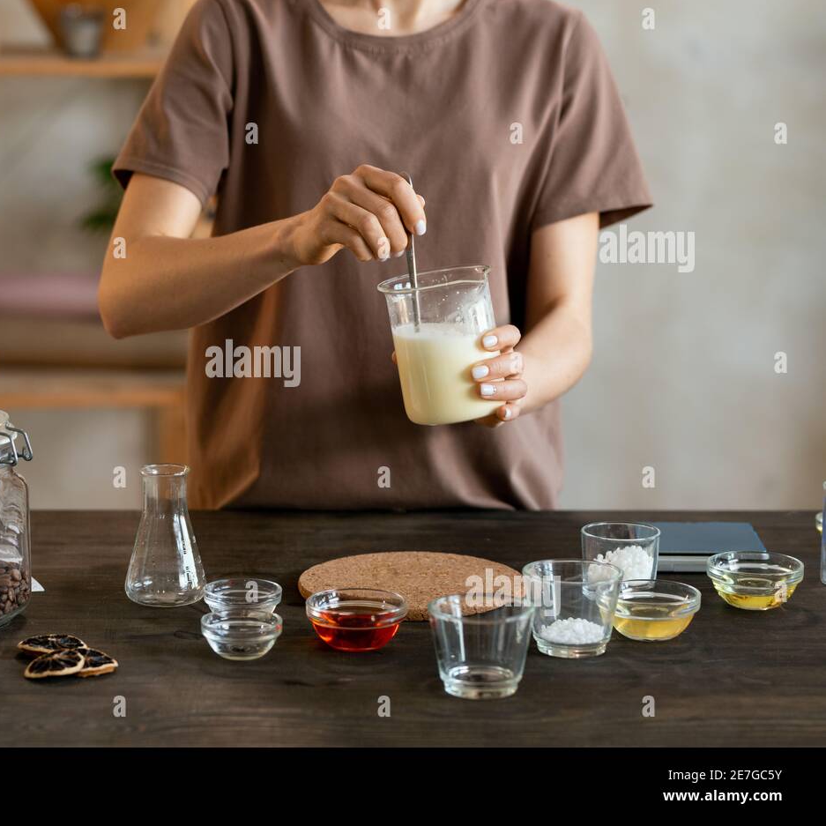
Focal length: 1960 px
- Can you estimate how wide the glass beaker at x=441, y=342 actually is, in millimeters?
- 87 mm
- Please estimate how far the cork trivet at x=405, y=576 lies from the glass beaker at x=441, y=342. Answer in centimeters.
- 19.5 cm
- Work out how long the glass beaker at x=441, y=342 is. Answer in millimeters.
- 128 mm
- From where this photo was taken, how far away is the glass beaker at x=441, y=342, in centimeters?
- 162.0 cm
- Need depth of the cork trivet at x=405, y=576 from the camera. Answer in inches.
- 62.7 in
